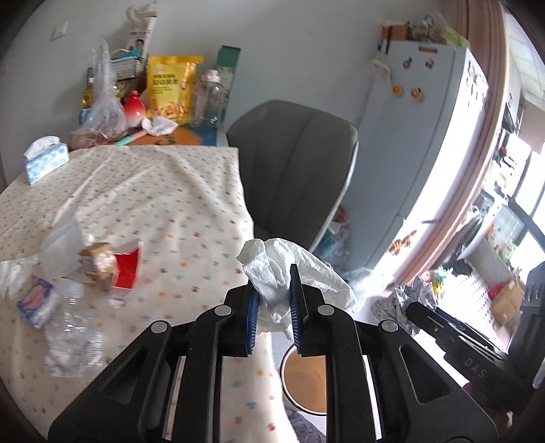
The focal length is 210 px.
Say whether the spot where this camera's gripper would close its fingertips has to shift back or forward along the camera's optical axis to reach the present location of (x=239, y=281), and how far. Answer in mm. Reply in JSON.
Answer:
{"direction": "forward", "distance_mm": 96}

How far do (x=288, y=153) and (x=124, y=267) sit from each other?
24.18 inches

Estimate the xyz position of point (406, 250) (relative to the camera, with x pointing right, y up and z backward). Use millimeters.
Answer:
(743, -179, -976)

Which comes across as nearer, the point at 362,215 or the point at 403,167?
the point at 403,167

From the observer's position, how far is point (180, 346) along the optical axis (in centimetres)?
6.3

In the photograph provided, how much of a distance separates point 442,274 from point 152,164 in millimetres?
1829

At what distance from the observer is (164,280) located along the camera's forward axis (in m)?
0.20

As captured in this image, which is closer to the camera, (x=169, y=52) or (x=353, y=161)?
(x=353, y=161)

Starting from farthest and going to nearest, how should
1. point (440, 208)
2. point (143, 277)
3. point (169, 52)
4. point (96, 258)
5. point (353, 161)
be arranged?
point (440, 208) > point (169, 52) > point (353, 161) > point (143, 277) > point (96, 258)

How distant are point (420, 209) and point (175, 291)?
3.235ft

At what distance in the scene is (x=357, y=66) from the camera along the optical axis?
82.4 cm

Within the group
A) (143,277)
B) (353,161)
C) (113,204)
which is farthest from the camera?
(353,161)

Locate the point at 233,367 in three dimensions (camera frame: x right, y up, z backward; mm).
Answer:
(-34, -131, -147)

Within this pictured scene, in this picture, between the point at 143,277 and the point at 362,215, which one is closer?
the point at 143,277

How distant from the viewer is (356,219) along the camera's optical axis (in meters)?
1.11

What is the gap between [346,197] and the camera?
118.3 centimetres

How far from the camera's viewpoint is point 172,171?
39.4cm

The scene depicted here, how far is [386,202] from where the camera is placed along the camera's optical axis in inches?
35.32

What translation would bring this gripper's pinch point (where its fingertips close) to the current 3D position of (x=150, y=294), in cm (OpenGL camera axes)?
(-12.8, -4.5, -5.1)

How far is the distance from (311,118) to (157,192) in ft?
1.82

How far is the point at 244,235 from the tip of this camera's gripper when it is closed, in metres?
0.17

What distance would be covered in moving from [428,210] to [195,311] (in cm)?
106.9

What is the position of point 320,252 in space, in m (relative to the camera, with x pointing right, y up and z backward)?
(0.249, -0.177, -1.052)

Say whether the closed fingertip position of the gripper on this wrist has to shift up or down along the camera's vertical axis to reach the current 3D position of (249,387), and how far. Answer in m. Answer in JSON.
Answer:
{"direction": "down", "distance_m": 0.109}

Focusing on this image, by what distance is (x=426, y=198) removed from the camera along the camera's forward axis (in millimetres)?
753

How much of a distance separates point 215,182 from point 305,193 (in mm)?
331

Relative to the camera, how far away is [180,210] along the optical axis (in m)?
0.30
